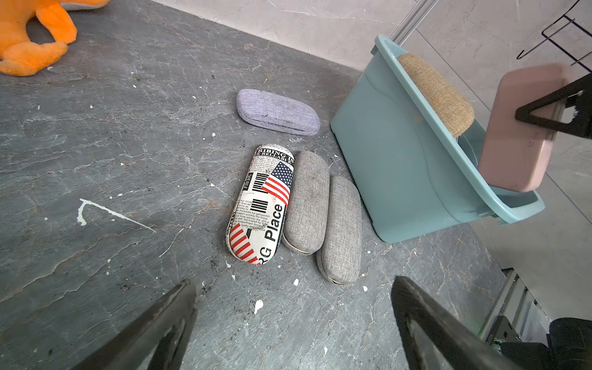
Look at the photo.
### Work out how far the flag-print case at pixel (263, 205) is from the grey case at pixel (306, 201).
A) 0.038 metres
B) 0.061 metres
B)

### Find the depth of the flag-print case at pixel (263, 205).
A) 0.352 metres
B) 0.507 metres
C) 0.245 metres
C)

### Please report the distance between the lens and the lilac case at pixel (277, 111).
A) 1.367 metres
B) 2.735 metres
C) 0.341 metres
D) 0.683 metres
C)

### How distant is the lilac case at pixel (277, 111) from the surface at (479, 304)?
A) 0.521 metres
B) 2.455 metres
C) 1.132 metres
A)

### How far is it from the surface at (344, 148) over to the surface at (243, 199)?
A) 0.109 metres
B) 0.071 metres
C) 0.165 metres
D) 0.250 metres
D)

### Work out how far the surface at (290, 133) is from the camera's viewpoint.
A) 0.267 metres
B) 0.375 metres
B)

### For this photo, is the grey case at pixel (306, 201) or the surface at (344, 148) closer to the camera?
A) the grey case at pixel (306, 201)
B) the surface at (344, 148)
A)

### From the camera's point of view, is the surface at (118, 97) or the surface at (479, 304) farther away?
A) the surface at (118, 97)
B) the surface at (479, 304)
B)

